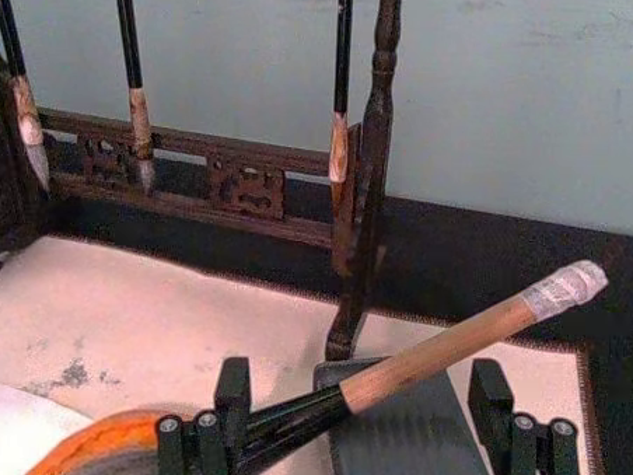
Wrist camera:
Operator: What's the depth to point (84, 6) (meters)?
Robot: 0.486m
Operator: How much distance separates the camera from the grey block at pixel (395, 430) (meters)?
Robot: 0.225m
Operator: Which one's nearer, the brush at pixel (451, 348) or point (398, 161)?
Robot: The brush at pixel (451, 348)
